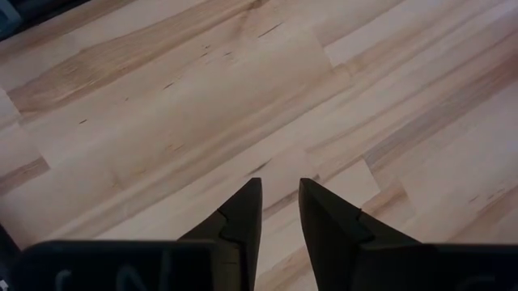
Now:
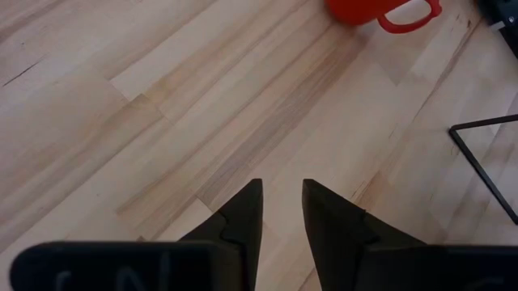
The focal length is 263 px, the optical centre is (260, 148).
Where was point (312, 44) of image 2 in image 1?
[490, 47]
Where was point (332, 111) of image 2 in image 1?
[491, 115]
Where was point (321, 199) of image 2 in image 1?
on the gripper
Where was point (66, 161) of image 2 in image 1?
[283, 102]
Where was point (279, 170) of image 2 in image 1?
[430, 156]
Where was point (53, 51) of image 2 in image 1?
[291, 17]
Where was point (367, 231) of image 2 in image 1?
on the gripper
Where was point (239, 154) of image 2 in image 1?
[402, 132]
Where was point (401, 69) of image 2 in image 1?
out of view
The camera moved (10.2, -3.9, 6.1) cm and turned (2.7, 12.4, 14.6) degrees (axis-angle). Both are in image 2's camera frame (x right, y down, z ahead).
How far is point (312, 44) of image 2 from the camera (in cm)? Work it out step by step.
Match in image 1: (490, 47)
Lens distortion: small
Corrected for the turn = (490, 47) rotated by (-2.7, -12.4, -14.6) degrees = (377, 33)
Shift in x = 377 - 312 = 65 px
Pixels from centre = 377 - 260 = 117 px
Depth = (focal length * move right - pixels from centre * move ahead) / shift = (263 * 10.2 - 117 * 6.1) / 65 = (2682.6 - 713.7) / 65 = 1968.9 / 65 = 30.3 cm
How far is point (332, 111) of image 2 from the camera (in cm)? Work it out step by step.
Match in image 1: (491, 115)
Lens distortion: small
Corrected for the turn = (491, 115) rotated by (-2.7, -12.4, -14.6) degrees = (393, 89)
Shift in x = 393 - 332 = 61 px
Pixels from centre = 393 - 260 = 133 px
Depth = (focal length * move right - pixels from centre * move ahead) / shift = (263 * 10.2 - 133 * 6.1) / 61 = (2682.6 - 811.3) / 61 = 1871.3 / 61 = 30.7 cm
